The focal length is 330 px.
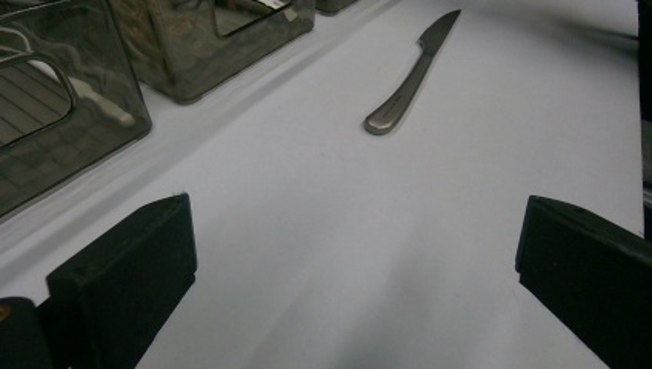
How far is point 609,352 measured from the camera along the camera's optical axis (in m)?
0.064

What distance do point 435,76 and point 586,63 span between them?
157 mm

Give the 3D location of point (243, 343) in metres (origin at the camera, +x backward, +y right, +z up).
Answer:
(-0.131, -0.032, -0.062)

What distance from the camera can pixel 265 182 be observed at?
183 mm

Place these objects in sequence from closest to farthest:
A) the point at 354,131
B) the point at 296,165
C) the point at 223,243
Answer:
the point at 223,243 → the point at 296,165 → the point at 354,131

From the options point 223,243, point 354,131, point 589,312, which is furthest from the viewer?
point 354,131

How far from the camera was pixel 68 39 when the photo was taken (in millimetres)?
140

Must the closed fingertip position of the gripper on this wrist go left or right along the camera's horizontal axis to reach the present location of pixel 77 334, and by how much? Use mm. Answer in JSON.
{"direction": "left", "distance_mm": 52}

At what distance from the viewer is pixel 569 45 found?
1.066 feet

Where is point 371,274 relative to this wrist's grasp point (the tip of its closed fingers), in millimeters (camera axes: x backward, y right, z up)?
(-41, 11, -34)

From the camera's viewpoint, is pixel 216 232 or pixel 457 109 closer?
pixel 216 232

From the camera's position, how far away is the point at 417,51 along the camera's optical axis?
0.291 metres

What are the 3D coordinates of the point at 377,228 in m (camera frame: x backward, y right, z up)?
(-0.171, 0.026, -0.022)

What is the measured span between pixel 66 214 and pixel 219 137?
0.279 ft

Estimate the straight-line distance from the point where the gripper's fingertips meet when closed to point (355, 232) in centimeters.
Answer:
5.7

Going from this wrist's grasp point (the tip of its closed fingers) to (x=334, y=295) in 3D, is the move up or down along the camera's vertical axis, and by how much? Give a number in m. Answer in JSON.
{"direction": "down", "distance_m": 0.041}

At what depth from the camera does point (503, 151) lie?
217mm

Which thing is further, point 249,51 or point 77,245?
point 249,51

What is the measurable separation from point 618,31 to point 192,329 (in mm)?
480

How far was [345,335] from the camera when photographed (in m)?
0.136

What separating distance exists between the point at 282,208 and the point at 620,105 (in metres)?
0.284

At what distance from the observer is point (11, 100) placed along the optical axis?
20.0 cm

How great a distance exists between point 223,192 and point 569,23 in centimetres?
40.6

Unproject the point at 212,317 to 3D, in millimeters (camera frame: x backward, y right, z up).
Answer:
(-135, -46, -54)

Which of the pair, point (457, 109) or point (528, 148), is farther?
point (457, 109)

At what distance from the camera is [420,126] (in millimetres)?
225

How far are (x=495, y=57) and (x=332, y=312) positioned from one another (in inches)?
10.75
